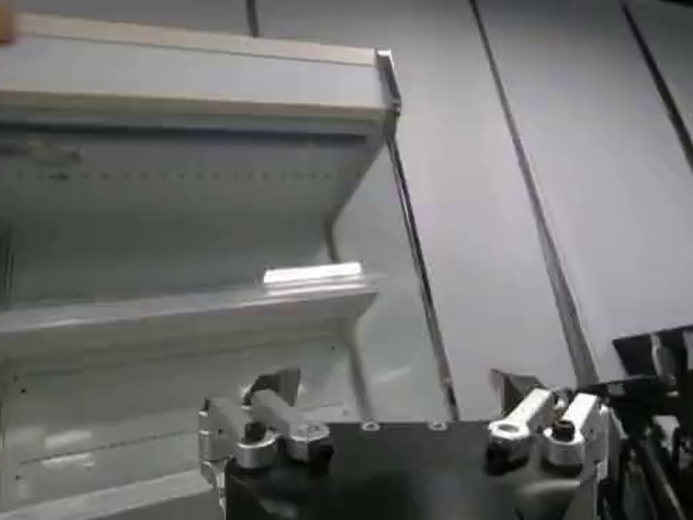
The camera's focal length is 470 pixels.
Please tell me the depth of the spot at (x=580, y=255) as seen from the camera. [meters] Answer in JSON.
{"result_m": 2.09}
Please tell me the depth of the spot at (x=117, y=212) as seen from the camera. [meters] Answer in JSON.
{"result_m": 1.29}
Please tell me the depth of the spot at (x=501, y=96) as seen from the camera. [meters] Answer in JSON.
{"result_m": 2.23}
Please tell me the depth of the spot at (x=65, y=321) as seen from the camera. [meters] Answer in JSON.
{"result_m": 0.92}
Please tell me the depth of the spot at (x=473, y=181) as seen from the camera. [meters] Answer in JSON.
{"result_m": 2.01}
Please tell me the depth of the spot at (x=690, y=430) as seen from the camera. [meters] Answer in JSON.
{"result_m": 1.33}
